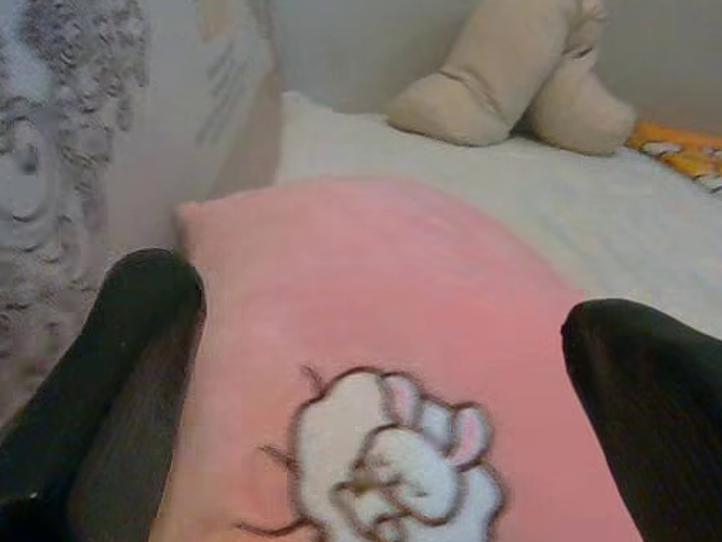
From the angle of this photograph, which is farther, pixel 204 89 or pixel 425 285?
pixel 204 89

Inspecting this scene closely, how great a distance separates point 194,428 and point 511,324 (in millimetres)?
138

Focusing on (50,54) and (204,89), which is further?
(204,89)

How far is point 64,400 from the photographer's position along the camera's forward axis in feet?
0.202

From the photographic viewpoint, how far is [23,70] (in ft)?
0.691

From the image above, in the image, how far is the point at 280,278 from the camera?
0.276 meters

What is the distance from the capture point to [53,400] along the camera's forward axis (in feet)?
0.203

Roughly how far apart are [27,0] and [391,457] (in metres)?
0.219

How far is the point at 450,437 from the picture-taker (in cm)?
20.3

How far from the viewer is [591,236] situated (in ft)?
2.484

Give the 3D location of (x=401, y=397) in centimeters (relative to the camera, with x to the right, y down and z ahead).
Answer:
(1.5, 4.6, 21.4)

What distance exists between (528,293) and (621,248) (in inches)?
20.18

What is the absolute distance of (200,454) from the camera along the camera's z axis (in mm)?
208

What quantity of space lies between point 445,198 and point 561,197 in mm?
543

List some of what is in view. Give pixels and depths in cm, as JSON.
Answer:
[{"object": "white sheep emblem", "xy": [397, 488], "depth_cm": 19.0}]

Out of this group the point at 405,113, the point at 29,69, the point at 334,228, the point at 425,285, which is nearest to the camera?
the point at 29,69

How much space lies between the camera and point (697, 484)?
0.071 m

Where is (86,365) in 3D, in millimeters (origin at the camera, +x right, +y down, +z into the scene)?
(-32, 11, 67)
